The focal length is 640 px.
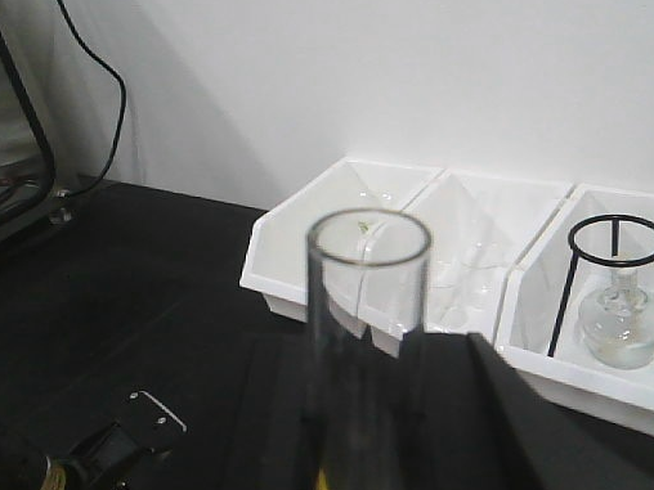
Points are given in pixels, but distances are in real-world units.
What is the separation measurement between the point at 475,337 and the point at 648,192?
611 mm

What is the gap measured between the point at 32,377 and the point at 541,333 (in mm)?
579

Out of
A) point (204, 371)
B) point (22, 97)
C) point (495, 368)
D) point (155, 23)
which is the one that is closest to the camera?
point (495, 368)

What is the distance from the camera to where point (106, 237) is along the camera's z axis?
1.072 meters

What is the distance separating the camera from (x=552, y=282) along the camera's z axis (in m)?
0.597

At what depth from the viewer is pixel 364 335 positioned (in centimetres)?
10.3

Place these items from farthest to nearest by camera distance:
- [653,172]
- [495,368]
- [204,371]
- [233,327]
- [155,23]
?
[155,23] > [233,327] > [204,371] > [653,172] > [495,368]

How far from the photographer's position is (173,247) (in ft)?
3.260

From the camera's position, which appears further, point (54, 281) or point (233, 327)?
point (54, 281)

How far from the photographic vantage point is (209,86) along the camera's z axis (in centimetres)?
96.6

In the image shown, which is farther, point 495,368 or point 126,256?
point 126,256

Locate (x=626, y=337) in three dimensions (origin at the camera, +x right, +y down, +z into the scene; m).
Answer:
(0.273, 0.085, 0.581)

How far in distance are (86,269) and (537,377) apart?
69.6cm

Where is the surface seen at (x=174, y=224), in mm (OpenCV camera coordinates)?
(-248, -34, 1059)

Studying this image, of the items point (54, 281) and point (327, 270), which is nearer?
point (327, 270)

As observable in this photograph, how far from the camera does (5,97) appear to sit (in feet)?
3.379

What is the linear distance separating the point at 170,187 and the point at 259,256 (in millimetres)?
476

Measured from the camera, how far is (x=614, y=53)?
0.589 meters

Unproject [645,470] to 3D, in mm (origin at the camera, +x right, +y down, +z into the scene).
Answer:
(250, 177, 505)

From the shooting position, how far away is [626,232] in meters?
0.585

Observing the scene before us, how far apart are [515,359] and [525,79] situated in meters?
0.297

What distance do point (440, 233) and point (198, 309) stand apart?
322 millimetres

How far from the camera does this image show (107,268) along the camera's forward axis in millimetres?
979
